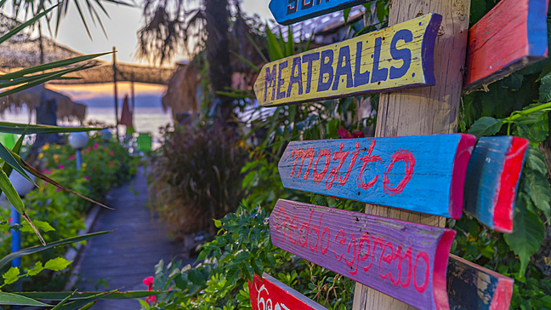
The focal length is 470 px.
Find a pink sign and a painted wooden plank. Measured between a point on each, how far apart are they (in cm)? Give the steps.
Pink sign: at (370, 250), depth ≈ 112.1 cm
Painted wooden plank: at (383, 170), depth ≈ 111.4 cm
Difference in the image plane ≈ 19.3 cm
Depth difference = 112.1 - 111.4 = 0.7 cm
Distance = √(difference in the image plane² + depth difference²) = √(19.3² + 0.7²) = 19.3 cm
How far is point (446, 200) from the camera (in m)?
1.04
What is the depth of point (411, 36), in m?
1.10
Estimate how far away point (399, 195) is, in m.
1.09
